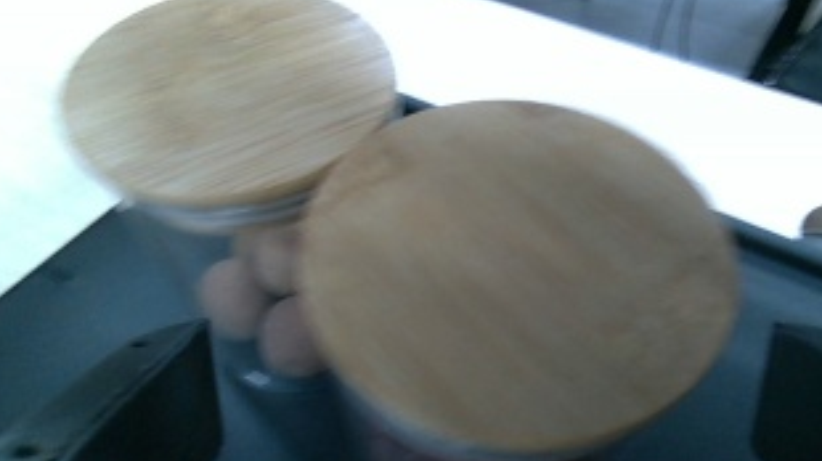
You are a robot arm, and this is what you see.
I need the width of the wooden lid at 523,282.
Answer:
2.5 inches.
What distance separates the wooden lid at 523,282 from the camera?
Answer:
3.4 inches.
